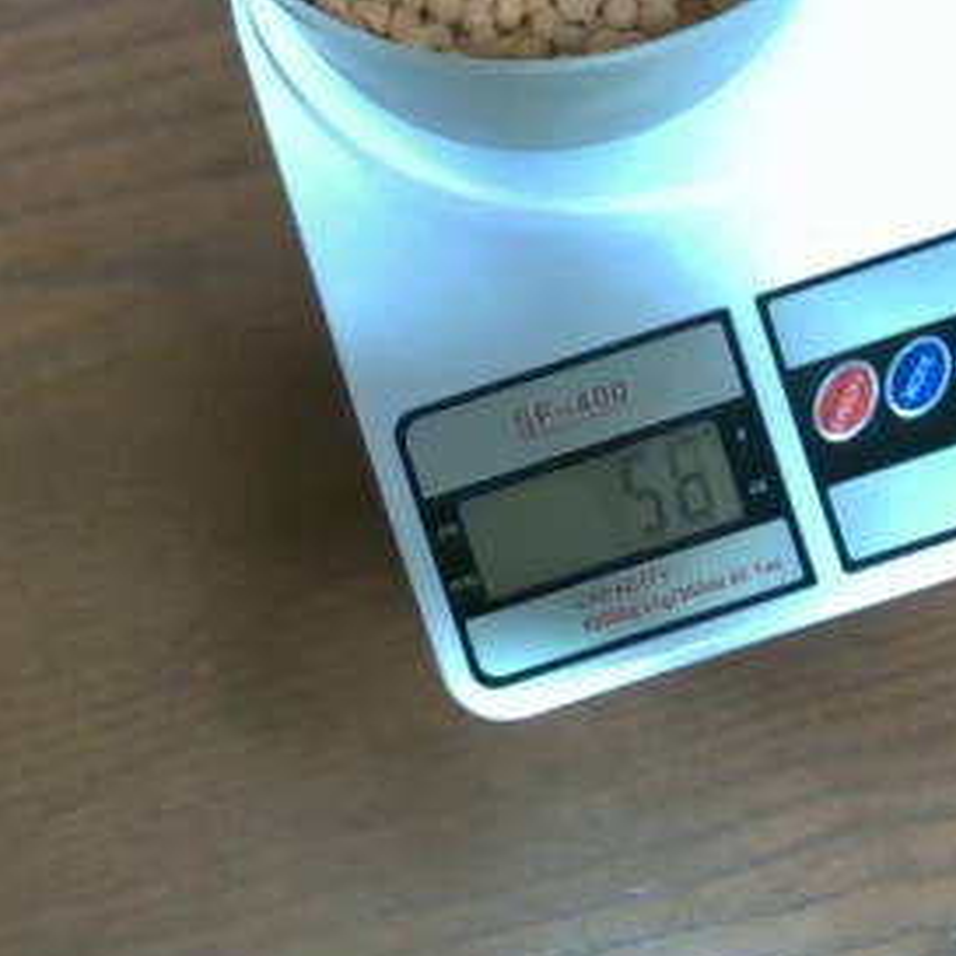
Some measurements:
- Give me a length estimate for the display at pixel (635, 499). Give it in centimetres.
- 5.1 cm.
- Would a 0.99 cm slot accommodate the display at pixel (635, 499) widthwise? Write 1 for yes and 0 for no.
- 0
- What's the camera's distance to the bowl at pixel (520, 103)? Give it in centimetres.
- 18.5 cm.
